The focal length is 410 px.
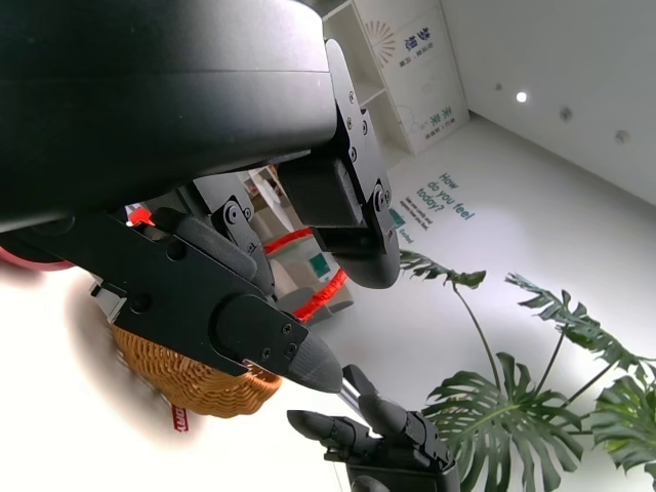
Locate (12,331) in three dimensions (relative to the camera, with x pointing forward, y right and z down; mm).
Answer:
(265, -212, 57)

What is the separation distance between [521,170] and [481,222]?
60.5cm

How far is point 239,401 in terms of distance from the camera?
0.316 meters

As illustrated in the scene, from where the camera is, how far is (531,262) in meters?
2.904

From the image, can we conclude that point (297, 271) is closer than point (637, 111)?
No

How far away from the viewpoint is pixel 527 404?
61.35 inches

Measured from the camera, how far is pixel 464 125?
4071mm

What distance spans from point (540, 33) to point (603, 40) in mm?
461

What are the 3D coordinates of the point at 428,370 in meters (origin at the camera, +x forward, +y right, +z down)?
(2.774, 0.652, 0.853)

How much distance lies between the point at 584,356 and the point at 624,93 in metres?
1.578

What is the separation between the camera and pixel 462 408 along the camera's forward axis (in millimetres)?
1538

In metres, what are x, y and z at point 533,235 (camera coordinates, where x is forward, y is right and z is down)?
(3.023, 1.494, -0.081)

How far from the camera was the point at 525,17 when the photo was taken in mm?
2688

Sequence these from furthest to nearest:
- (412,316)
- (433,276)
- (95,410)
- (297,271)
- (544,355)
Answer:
(297,271) → (412,316) → (544,355) → (433,276) → (95,410)

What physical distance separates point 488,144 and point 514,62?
85.1 cm

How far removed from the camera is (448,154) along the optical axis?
3.943m

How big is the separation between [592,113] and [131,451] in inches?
126.43

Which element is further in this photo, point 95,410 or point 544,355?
point 544,355

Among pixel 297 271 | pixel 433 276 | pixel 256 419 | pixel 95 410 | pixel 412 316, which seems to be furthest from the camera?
pixel 297 271

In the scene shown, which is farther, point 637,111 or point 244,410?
point 637,111

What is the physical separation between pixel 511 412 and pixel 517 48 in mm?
2579

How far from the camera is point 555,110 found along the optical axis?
2.982 meters

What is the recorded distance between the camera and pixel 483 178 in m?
3.563
